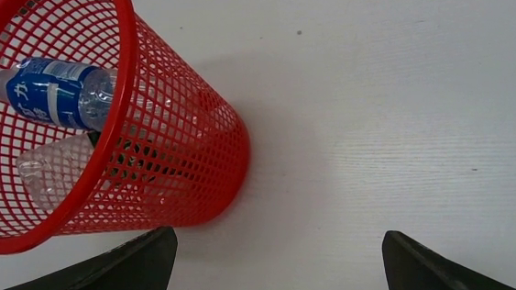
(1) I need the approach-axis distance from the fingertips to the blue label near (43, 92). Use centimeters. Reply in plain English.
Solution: Counting only the direction the gripper points, the blue label near (43, 92) is ahead of the jaw tips by 20.2 centimeters.
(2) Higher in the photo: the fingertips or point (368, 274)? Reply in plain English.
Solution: In the photo, the fingertips appear higher than point (368, 274).
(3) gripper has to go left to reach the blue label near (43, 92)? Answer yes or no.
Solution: yes
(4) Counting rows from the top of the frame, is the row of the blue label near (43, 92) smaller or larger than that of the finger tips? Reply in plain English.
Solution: The row number is smaller for the blue label near (43, 92).
